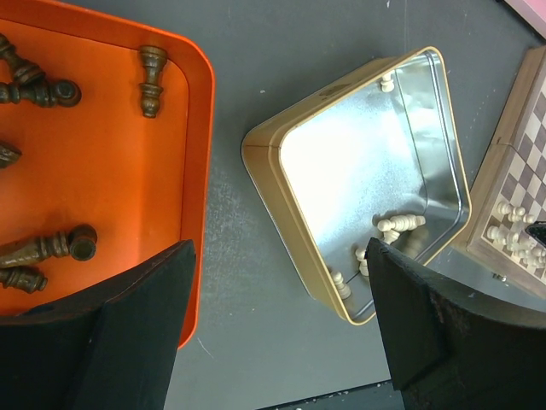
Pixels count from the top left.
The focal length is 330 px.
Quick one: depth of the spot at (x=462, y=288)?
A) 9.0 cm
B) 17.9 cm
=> A) 9.0 cm
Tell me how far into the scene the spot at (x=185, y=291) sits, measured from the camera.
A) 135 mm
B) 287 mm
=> A) 135 mm
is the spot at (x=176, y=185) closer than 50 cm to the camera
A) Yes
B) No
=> A) Yes
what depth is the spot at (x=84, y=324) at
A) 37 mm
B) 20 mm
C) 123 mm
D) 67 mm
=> D) 67 mm
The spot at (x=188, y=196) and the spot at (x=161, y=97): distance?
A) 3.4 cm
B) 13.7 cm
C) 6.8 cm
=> C) 6.8 cm
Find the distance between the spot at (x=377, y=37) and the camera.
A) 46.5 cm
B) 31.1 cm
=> B) 31.1 cm
